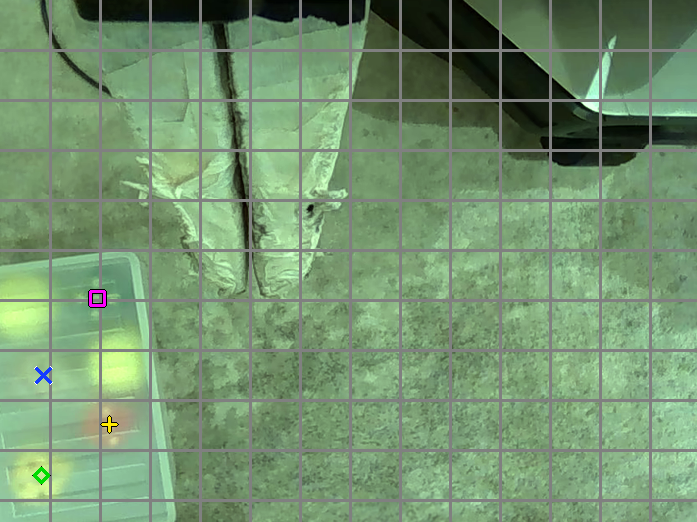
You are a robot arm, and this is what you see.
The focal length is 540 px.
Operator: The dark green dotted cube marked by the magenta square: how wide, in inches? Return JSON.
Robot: {"answer_in": 1.8}
